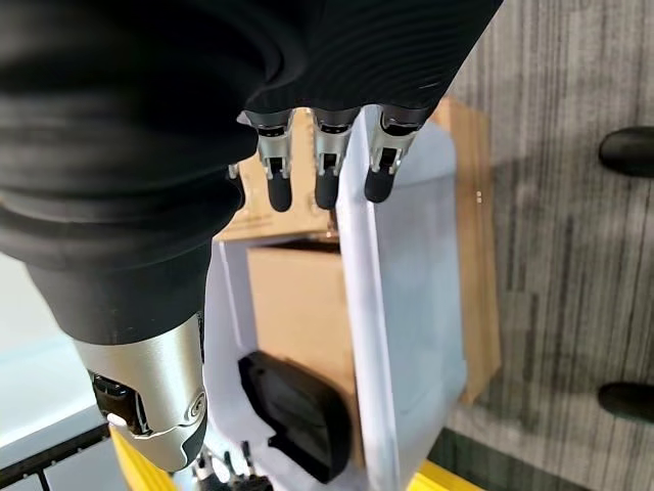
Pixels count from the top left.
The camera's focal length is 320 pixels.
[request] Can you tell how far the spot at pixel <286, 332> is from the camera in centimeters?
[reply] approximately 53.6 cm
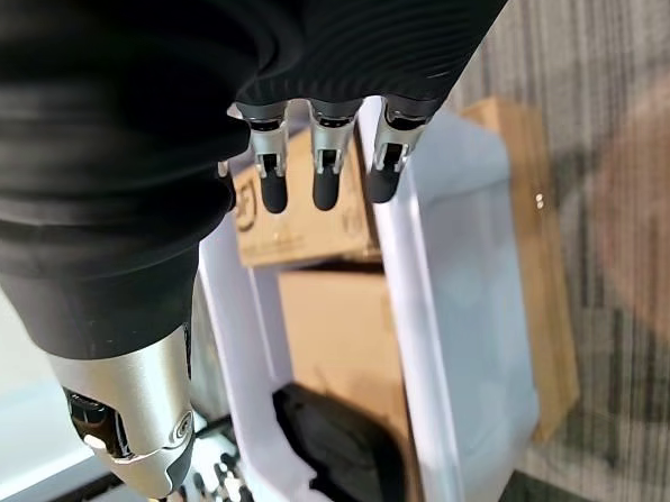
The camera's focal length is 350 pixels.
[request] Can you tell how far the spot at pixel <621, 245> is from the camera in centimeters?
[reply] approximately 58.3 cm
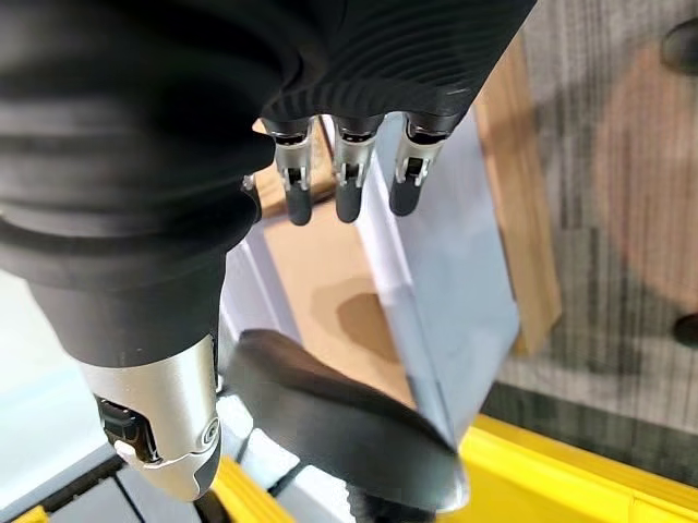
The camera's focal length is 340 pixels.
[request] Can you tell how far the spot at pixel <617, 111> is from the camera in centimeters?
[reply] approximately 50.1 cm
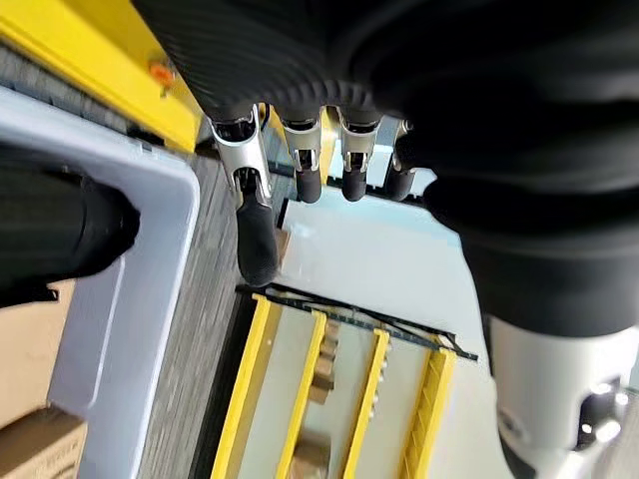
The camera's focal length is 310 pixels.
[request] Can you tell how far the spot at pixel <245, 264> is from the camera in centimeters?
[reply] approximately 12.7 cm
